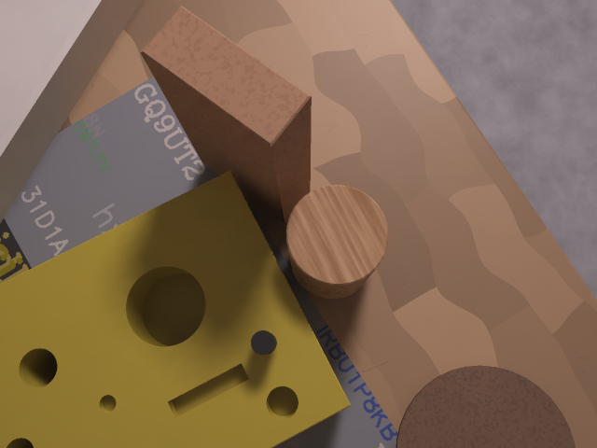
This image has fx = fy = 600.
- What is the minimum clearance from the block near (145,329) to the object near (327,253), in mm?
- 6 mm
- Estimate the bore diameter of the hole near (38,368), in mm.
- 19 mm
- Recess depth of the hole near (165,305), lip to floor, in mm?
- 30 mm
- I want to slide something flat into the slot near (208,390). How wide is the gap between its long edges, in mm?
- 8 mm
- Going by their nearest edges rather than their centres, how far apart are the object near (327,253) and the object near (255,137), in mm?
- 10 mm
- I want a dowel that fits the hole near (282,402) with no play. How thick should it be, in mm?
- 15 mm
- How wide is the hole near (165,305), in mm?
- 40 mm
